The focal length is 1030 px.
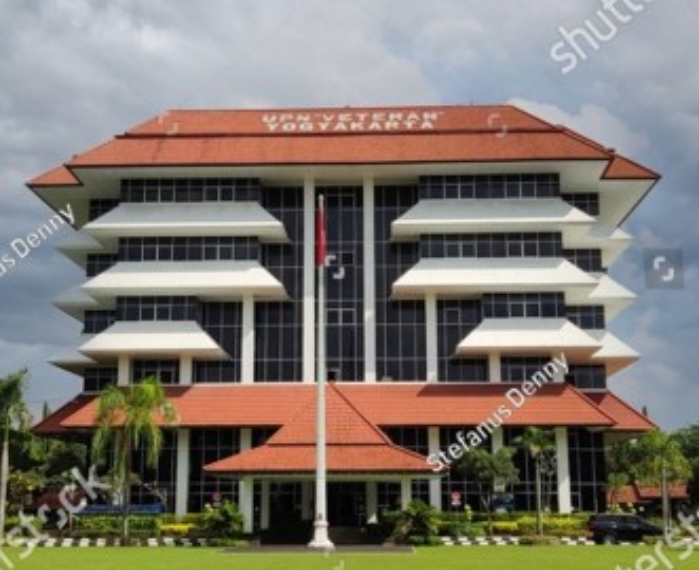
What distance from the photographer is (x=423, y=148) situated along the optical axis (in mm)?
59078

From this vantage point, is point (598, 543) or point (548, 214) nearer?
point (598, 543)

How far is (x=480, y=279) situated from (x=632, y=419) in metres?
11.0

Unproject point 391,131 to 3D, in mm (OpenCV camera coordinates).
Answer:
(2485, -9017, 61373)

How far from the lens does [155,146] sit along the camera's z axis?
198 ft

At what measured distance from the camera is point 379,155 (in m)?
58.7

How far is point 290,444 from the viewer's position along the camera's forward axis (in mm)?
47639

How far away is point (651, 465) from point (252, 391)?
69.5 feet

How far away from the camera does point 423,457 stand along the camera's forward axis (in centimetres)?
5149

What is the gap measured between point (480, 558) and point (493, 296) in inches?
984

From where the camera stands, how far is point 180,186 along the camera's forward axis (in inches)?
2361

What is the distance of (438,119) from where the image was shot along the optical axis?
6310cm

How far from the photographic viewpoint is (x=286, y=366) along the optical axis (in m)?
58.6

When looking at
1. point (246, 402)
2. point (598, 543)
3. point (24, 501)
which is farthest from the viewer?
point (24, 501)

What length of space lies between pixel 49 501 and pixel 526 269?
36.5 m

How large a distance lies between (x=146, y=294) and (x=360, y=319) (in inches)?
479

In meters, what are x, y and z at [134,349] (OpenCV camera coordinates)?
(-11.74, 3.52, 56.09)

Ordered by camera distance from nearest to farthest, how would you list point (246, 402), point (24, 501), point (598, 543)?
point (598, 543) → point (246, 402) → point (24, 501)

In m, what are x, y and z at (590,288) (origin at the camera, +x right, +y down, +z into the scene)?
(13.45, 0.19, 58.05)

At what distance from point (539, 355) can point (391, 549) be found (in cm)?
1961

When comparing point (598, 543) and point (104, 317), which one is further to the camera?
point (104, 317)

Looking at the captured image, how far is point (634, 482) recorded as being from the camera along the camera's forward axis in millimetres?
54358

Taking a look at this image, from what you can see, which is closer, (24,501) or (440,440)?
(440,440)
